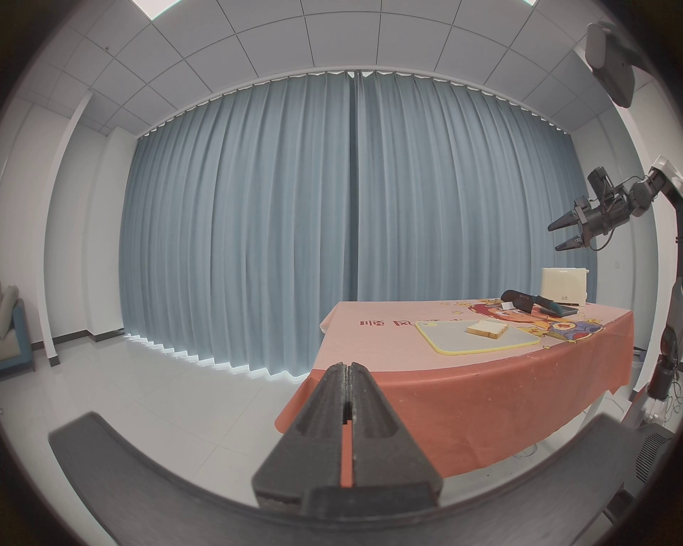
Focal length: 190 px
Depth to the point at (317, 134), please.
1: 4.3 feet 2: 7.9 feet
1: 4.3 feet
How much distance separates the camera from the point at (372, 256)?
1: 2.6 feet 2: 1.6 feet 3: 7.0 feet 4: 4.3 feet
4: 4.3 feet
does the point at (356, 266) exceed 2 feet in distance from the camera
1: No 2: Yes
2: Yes
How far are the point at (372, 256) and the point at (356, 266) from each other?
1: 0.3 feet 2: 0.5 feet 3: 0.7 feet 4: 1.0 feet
2: 0.5 feet
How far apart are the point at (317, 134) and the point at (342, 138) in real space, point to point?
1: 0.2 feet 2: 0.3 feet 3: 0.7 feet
3: 0.7 feet
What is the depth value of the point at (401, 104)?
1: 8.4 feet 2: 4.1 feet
2: 4.1 feet
